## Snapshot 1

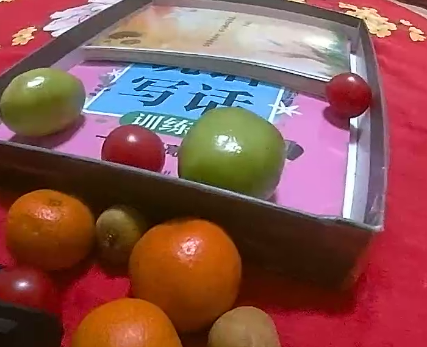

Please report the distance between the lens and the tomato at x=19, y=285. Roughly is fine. approximately 12 cm
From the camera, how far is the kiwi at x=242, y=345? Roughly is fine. approximately 11 cm
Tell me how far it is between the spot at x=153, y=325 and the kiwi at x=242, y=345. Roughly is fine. approximately 3 cm
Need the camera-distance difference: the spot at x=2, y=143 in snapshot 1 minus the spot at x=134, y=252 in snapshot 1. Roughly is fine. approximately 3 cm
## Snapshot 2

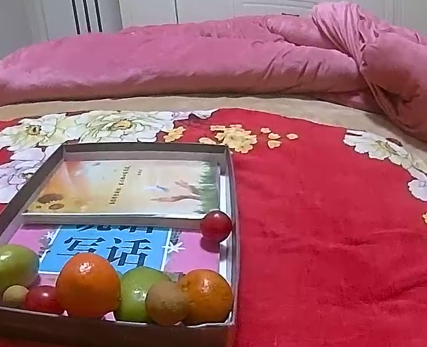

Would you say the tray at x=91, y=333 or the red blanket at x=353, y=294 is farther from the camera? the red blanket
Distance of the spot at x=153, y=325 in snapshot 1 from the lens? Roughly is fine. approximately 10 cm
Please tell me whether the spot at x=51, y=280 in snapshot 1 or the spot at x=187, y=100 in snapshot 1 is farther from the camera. the spot at x=187, y=100 in snapshot 1
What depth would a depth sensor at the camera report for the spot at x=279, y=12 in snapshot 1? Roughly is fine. approximately 37 cm
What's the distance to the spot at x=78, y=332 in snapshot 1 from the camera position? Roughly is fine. approximately 10 cm
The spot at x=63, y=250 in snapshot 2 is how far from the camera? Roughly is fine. approximately 32 cm
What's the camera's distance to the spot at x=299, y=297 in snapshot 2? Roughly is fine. approximately 28 cm
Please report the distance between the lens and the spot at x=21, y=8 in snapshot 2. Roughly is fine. approximately 292 cm
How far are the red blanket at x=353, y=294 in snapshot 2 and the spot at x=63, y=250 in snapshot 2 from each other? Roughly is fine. approximately 27 cm
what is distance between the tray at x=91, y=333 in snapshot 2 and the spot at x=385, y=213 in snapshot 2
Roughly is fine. approximately 33 cm
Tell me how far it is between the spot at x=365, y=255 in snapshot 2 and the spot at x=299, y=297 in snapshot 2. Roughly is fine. approximately 9 cm
